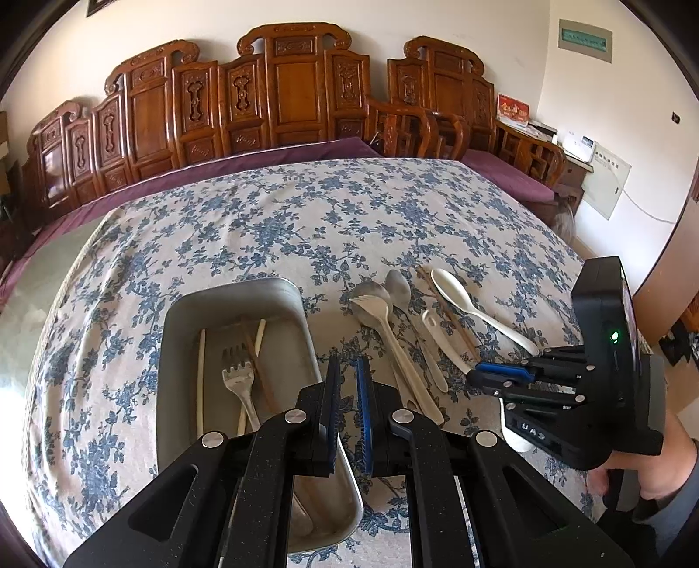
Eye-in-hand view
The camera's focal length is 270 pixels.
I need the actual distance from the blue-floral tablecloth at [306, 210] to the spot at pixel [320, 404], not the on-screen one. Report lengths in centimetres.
37.8
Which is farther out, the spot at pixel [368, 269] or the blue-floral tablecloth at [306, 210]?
blue-floral tablecloth at [306, 210]
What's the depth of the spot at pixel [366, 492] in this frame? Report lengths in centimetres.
15.9
